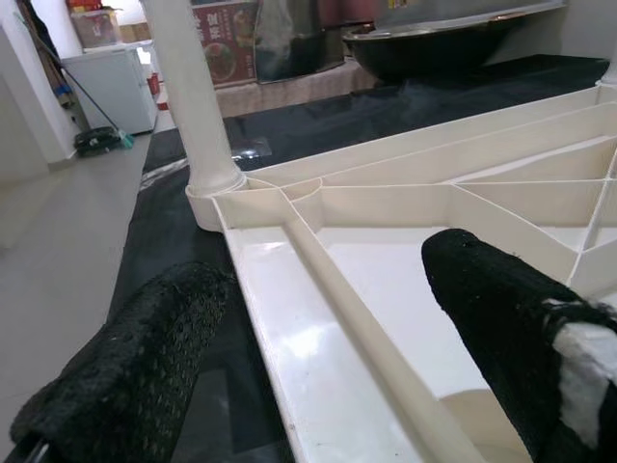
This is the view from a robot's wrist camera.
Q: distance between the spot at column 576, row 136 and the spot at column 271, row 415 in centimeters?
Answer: Approximately 38.5 cm
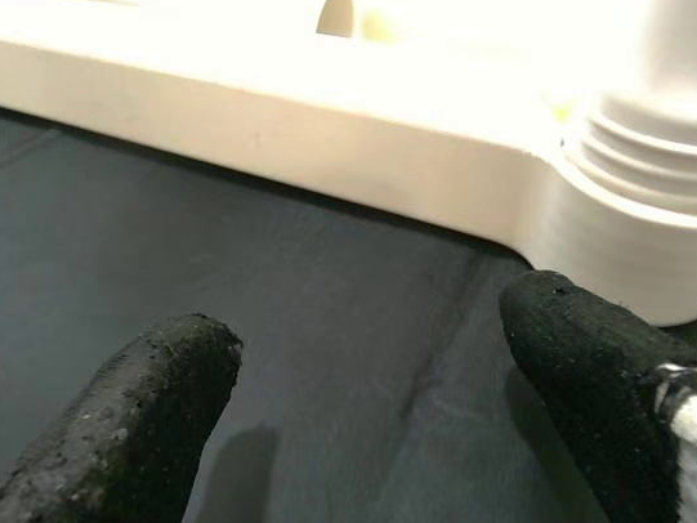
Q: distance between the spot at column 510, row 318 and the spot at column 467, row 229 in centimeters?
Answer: Approximately 6.4 cm
